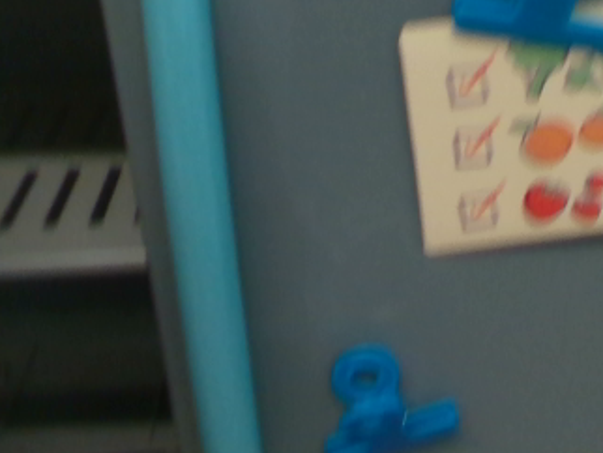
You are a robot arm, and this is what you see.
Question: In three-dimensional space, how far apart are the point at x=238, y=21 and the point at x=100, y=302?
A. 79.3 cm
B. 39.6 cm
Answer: B. 39.6 cm

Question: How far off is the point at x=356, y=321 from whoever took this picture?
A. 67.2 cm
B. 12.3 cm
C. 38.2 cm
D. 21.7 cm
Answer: C. 38.2 cm

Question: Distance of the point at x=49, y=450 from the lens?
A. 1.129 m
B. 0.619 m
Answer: B. 0.619 m

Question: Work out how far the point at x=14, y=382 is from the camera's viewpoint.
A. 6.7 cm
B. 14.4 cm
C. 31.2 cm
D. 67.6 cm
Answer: D. 67.6 cm

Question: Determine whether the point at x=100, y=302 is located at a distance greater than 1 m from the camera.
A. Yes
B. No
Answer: B. No

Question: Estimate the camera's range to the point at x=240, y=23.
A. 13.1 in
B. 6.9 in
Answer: A. 13.1 in

